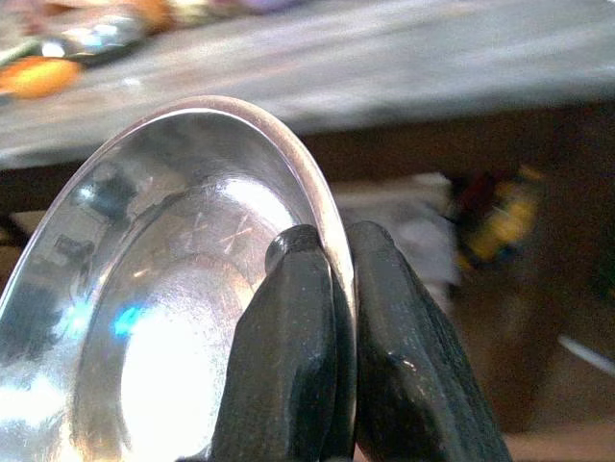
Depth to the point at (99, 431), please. roughly 15.0 cm
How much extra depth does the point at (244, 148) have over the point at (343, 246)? roughly 4.6 cm
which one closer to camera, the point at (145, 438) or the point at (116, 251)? the point at (145, 438)
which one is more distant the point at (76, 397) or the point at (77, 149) the point at (77, 149)
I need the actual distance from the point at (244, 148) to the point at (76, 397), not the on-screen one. roughly 12.8 cm
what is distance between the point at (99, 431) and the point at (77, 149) roughly 26.5 cm
